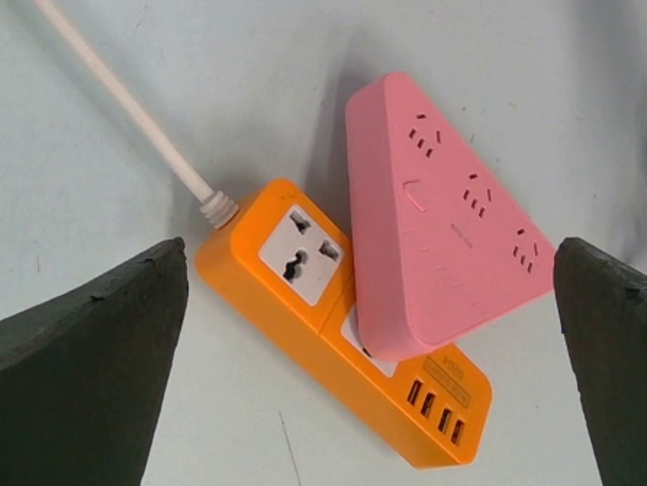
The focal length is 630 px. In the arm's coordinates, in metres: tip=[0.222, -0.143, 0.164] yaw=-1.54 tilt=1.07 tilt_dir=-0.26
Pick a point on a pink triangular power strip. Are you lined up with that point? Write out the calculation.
Pink triangular power strip: at (454, 256)
Where the gripper would land if it went straight down: (241, 257)
Offset right in the picture ≈ 0.098 m
Offset up in the picture ≈ 0.000 m
Picture right, in the arm's axes = (cos(yaw), sin(yaw)) = (cos(-1.54), sin(-1.54)) = (0.031, -1.000)
Picture up, in the arm's axes = (-sin(yaw), cos(yaw)) = (1.000, 0.031)
Move = offset right × picture right + offset up × picture up = 0.098 × (0.031, -1.000) + 0.000 × (1.000, 0.031) = (0.003, -0.098) m
New position = tip + move = (0.222, -0.143) + (0.003, -0.098) = (0.225, -0.241) m
Distance to move = √(0.003² + (-0.098)²) = 0.098 m
Lined up (within 0.02 m)? 0.098 ≥ 0.02, so no
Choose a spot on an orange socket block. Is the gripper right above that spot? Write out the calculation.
Orange socket block: at (274, 264)
Where the gripper would land if it went straight down: (241, 257)
Offset right in the picture ≈ 0.016 m
Offset up in the picture ≈ -0.002 m
Picture right, in the arm's axes = (cos(yaw), sin(yaw)) = (cos(-1.54), sin(-1.54)) = (0.031, -1.000)
Picture up, in the arm's axes = (-sin(yaw), cos(yaw)) = (1.000, 0.031)
Move = offset right × picture right + offset up × picture up = 0.016 × (0.031, -1.000) + (-0.002) × (1.000, 0.031) = (-0.002, -0.016) m
New position = tip + move = (0.222, -0.143) + (-0.002, -0.016) = (0.220, -0.159) m
Distance to move = √((-0.002)² + (-0.016)²) = 0.016 m
Lined up (within 0.02 m)? 0.016 < 0.02, so yes
